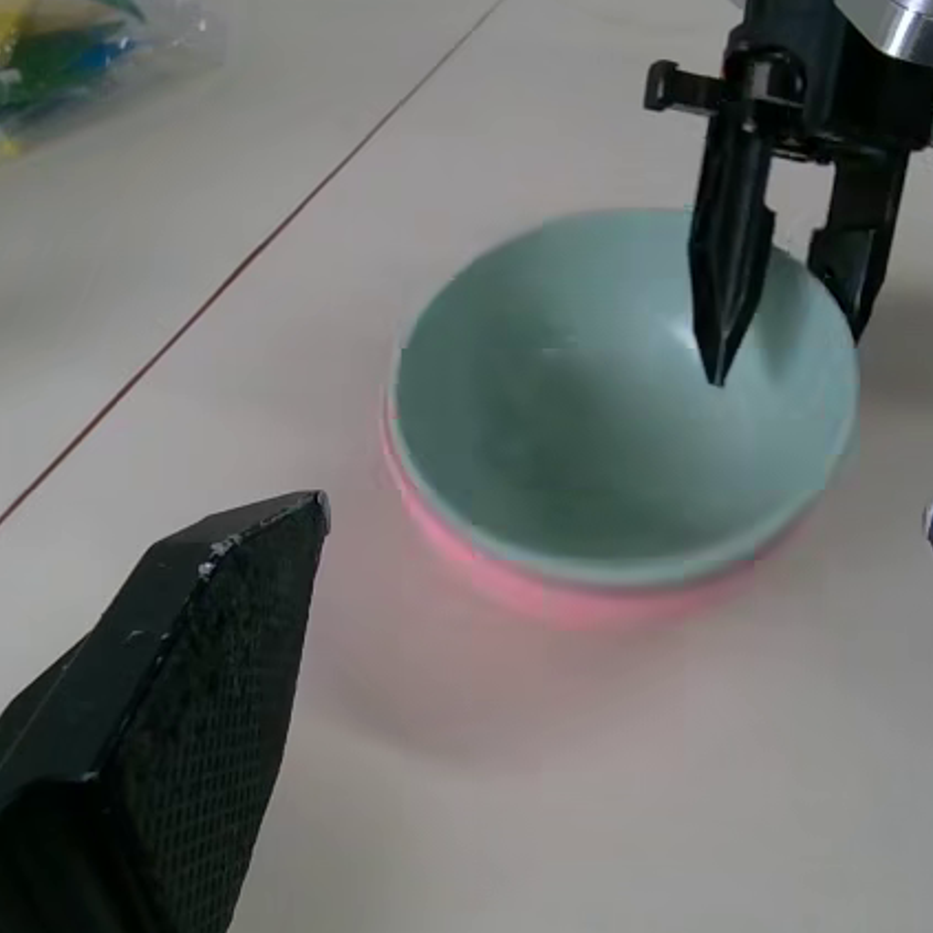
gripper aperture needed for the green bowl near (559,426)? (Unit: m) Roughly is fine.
0.12 m.
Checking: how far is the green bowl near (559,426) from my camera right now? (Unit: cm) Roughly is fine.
28 cm.
